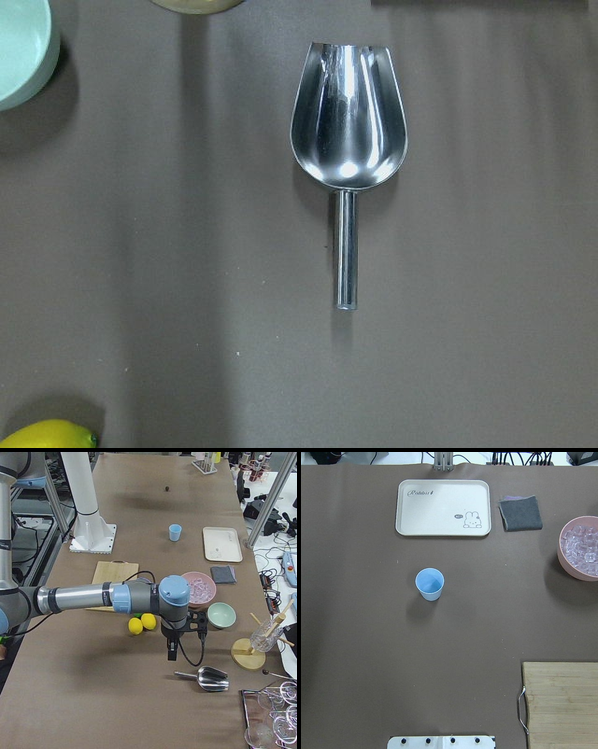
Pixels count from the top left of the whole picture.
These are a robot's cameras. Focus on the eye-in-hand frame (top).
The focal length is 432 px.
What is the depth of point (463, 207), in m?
0.39
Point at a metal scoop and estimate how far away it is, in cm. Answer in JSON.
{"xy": [348, 131], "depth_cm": 36.6}
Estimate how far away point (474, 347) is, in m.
0.39
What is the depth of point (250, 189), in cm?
38.6
